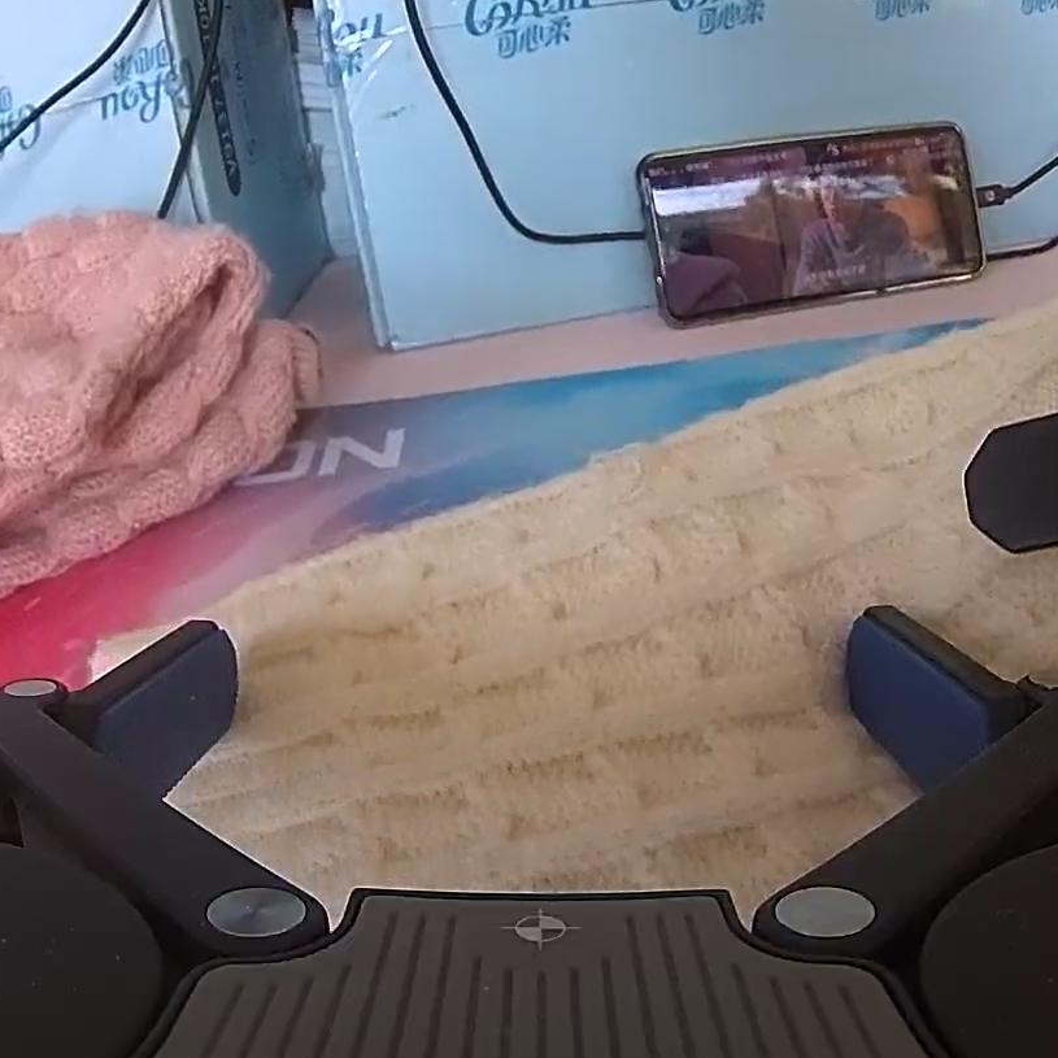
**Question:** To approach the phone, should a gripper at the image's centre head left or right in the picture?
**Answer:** Right

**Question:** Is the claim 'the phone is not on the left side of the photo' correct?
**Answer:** Yes

